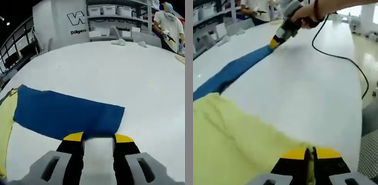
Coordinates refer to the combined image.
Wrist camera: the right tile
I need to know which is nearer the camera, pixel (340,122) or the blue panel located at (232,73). Pixel (340,122).
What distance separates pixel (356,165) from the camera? 9 cm.
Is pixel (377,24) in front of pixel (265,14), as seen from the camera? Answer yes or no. No.
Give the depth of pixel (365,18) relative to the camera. 301 cm.
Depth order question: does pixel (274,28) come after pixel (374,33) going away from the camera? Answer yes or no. No.
